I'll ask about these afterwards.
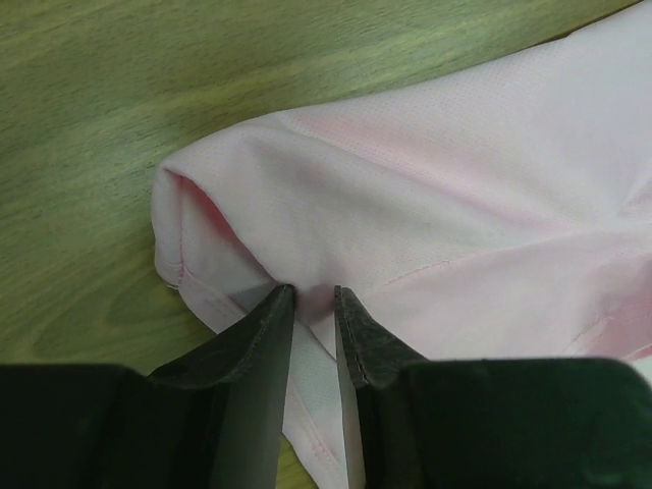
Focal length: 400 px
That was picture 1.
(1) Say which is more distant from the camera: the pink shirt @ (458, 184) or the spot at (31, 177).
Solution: The pink shirt @ (458, 184).
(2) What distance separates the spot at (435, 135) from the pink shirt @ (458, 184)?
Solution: 2.1 cm.
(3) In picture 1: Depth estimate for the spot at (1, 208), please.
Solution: 12.2 cm.
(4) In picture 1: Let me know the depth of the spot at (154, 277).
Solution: 14.0 cm.
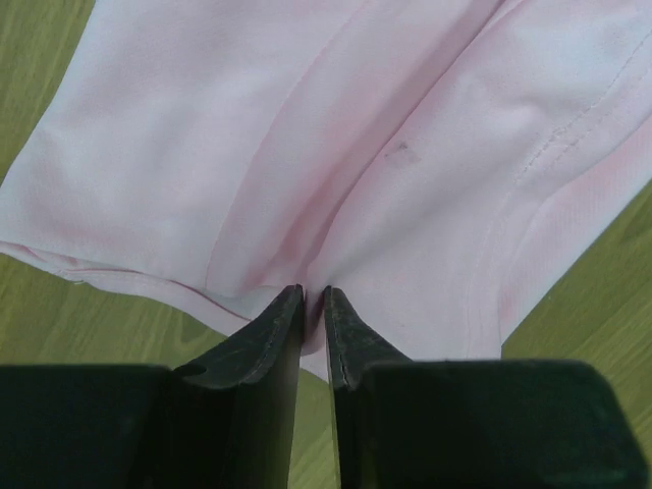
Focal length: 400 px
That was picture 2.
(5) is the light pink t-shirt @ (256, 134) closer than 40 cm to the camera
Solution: Yes.
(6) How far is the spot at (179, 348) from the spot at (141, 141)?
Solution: 10.3 cm.
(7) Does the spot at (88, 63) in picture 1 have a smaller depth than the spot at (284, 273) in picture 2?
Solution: Yes.
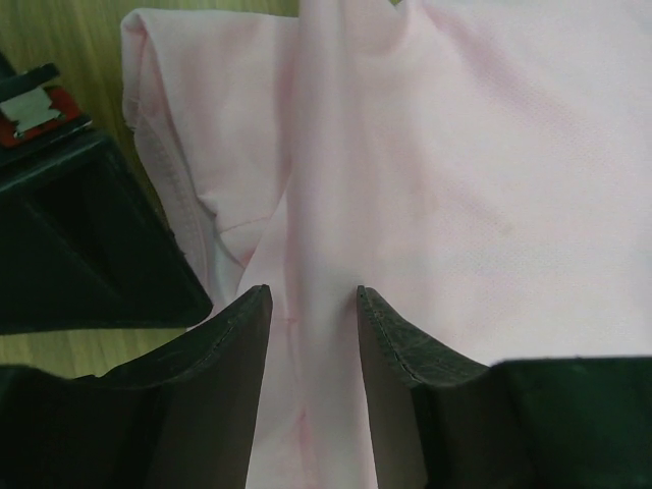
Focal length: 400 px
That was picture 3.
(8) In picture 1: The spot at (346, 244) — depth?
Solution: 14.8 cm.
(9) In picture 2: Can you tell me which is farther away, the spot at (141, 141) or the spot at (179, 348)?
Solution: The spot at (179, 348).
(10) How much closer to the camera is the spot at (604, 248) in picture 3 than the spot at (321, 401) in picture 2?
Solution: 3.7 cm.
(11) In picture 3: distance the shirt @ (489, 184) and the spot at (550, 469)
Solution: 15.4 cm.
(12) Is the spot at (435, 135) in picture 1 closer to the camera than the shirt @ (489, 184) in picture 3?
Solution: Yes.
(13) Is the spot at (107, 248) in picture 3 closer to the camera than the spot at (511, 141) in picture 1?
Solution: Yes.
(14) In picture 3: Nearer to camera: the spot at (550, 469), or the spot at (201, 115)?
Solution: The spot at (550, 469).
